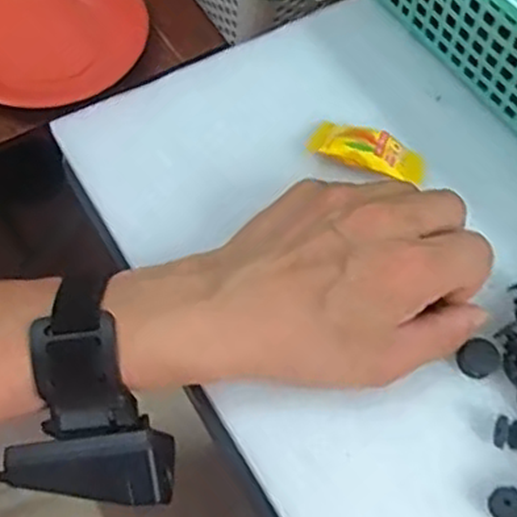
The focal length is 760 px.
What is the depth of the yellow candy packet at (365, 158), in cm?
40.7
